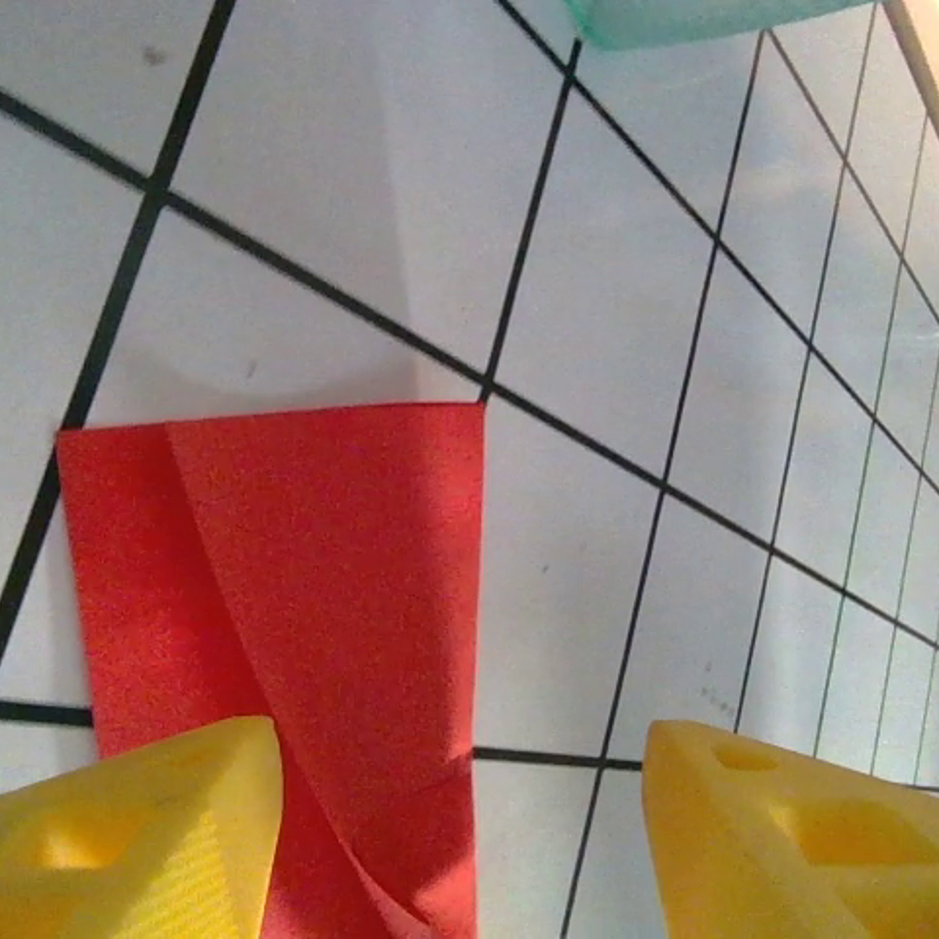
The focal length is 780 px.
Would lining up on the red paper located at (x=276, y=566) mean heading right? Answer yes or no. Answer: no
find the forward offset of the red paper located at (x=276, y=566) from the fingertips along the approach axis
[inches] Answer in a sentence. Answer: Looking down the gripper's axis, the fingertips are behind the red paper located at (x=276, y=566) by 3.0 inches.
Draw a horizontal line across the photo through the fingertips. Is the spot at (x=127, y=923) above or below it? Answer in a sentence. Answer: In the photo, the spot at (x=127, y=923) is below the fingertips.
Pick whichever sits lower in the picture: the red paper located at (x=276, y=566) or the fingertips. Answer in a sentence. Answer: In the picture, the fingertips appear lower than the red paper located at (x=276, y=566).
